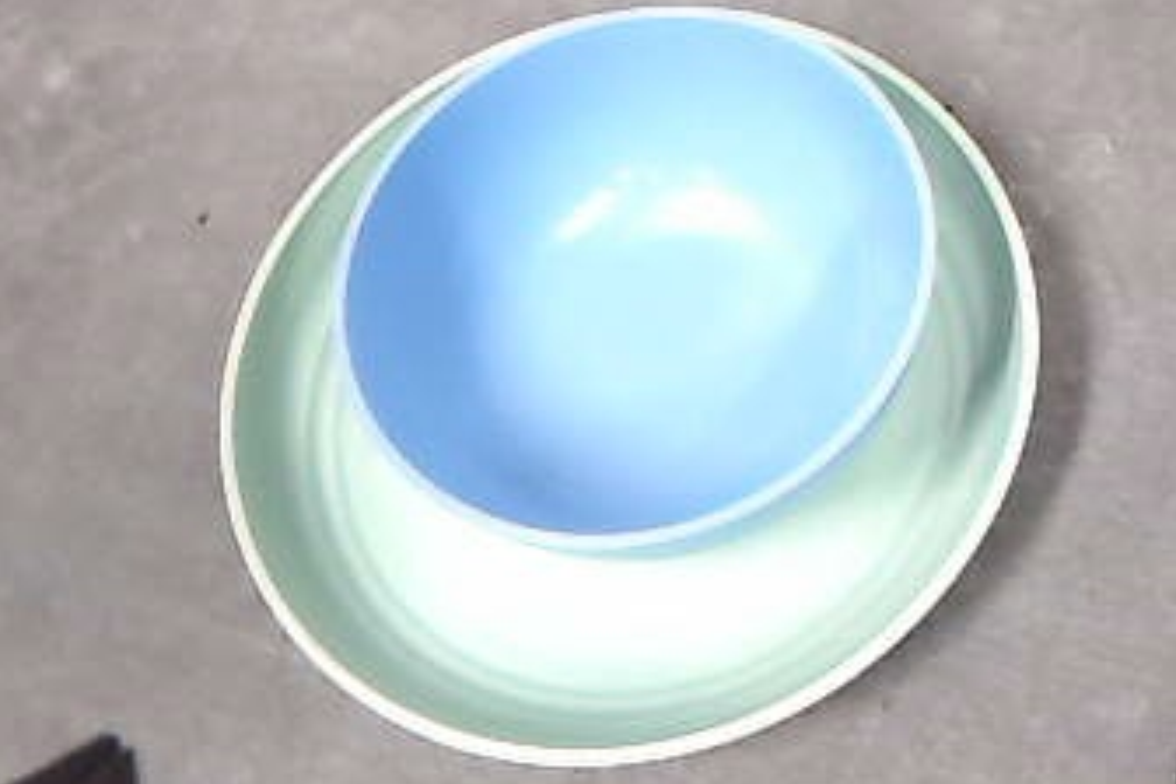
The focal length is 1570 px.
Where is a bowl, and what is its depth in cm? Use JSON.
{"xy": [642, 278], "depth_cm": 41.1}
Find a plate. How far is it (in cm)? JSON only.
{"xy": [649, 600], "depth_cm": 37.1}
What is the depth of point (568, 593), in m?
0.376
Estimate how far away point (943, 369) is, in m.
0.375
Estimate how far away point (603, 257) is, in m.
0.416
